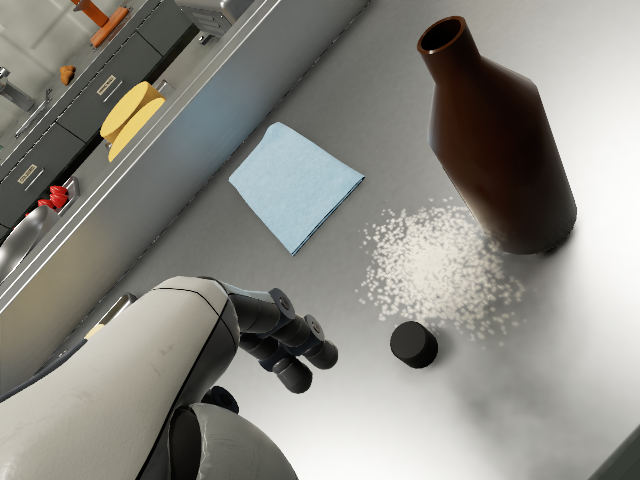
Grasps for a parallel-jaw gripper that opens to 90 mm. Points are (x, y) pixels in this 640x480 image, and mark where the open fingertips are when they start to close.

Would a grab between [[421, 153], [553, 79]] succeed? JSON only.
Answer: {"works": false, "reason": "slips"}

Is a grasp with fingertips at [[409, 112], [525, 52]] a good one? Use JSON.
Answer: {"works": true}

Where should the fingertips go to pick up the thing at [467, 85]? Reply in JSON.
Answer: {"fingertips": [[411, 125], [531, 54]]}

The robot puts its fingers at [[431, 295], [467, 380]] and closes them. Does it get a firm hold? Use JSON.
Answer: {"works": false, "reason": "slips"}

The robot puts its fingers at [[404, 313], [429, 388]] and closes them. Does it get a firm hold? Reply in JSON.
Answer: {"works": true}

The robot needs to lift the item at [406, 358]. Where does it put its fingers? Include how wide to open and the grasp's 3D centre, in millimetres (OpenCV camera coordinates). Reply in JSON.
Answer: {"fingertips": [[394, 377], [441, 318]], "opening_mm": 48, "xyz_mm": [63, 70, 278]}

